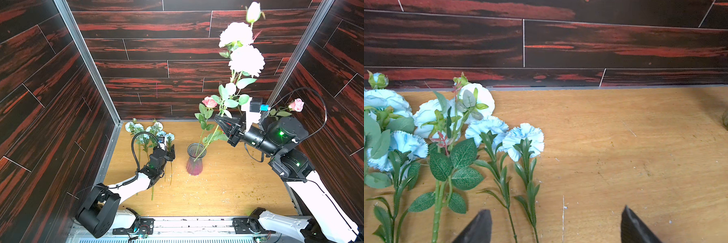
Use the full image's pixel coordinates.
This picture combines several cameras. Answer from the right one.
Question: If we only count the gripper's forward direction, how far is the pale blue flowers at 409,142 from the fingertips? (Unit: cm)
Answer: Approx. 15.4cm.

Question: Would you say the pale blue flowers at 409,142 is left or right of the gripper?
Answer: Left.

